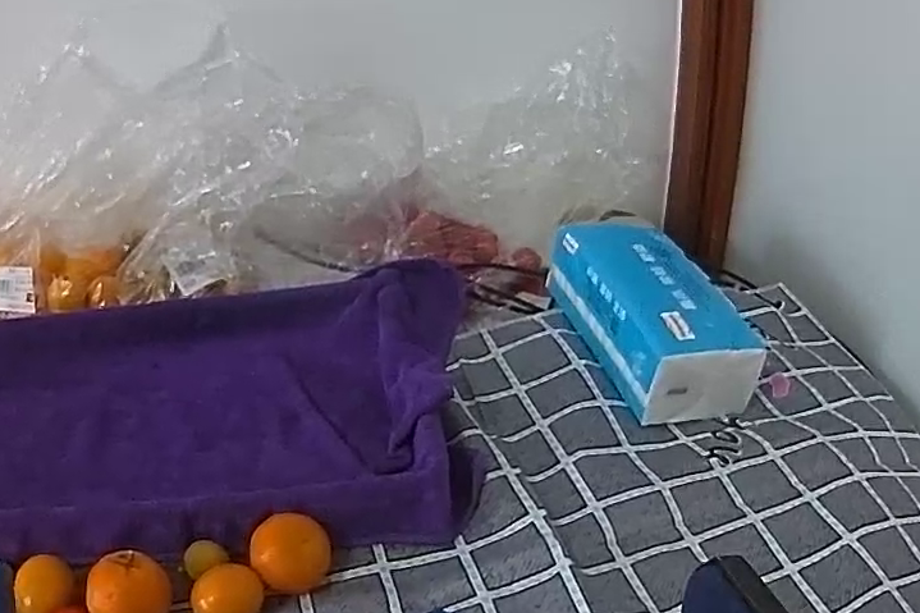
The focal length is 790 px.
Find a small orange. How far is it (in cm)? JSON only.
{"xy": [287, 548], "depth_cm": 36.4}
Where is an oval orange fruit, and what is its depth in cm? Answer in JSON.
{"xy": [230, 589], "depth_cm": 35.0}
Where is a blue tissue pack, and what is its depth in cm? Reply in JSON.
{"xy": [671, 341], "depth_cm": 43.2}
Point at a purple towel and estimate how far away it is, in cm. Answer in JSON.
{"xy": [152, 428], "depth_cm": 48.1}
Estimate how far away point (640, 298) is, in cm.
46.4
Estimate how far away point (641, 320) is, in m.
0.448
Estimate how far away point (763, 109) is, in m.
0.634
